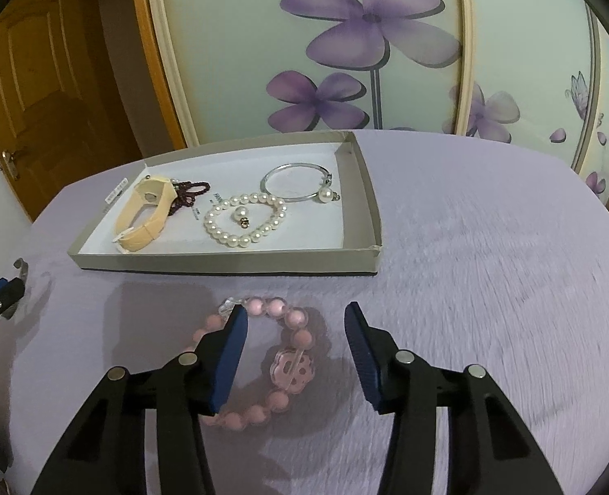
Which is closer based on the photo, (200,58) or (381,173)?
(381,173)

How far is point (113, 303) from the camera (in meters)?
0.163

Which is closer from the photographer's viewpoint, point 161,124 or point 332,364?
point 332,364

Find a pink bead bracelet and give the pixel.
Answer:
(273, 369)

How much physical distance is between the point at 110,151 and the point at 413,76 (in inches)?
67.90

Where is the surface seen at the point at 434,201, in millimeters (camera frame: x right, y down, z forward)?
(122, -43, 213)

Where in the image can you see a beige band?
(146,218)

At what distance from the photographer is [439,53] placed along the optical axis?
451 mm

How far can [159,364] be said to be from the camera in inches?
5.07

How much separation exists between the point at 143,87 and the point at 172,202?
2.237 m

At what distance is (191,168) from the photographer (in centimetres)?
29.9

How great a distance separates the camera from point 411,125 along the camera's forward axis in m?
0.627

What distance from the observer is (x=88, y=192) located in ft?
1.104

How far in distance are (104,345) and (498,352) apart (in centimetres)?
27.4

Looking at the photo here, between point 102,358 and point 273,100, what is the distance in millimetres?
678

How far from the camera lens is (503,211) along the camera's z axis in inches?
7.72

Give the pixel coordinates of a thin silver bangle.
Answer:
(297, 185)

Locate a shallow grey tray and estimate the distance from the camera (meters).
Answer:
(224, 263), 0.161 meters

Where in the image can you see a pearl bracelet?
[244,222]

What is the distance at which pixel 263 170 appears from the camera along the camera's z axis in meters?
0.272

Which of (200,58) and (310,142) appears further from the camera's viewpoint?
(200,58)

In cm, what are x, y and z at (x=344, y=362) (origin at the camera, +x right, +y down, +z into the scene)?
(2.2, 6.2, 12.6)
